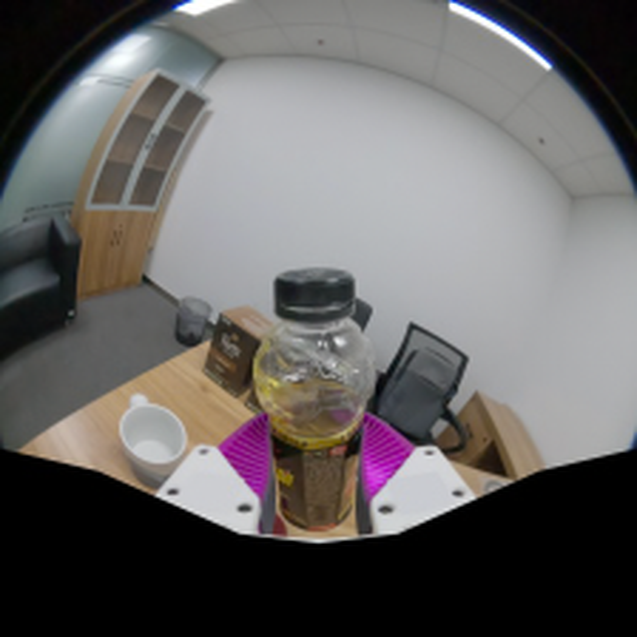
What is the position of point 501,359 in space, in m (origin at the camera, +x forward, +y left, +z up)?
(1.449, -1.345, -0.315)

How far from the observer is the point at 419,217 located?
140.8 cm

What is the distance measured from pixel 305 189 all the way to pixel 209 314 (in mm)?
1175

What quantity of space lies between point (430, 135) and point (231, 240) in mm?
1662

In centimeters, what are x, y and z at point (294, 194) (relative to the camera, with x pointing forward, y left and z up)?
(155.3, 17.6, 83.8)

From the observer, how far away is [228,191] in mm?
1648

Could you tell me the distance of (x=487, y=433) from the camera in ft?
3.023

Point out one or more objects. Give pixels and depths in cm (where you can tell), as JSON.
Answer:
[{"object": "black mesh office chair", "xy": [427, 376]}, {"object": "light wooden table", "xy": [177, 388], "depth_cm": 40.4}, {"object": "small white ceramic cup", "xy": [152, 436], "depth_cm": 25.6}, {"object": "tall wooden cabinet", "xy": [132, 177], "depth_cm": 125.6}]

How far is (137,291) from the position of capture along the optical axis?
1.875 meters

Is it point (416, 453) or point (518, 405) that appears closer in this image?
point (416, 453)

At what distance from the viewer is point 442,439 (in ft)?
4.305

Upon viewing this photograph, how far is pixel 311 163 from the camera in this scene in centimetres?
147.4

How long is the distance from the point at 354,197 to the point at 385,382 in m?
1.145

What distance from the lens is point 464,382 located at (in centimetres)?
155.5

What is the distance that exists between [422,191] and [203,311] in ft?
5.866

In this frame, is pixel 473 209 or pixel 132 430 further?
pixel 473 209

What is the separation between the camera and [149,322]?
5.344 feet
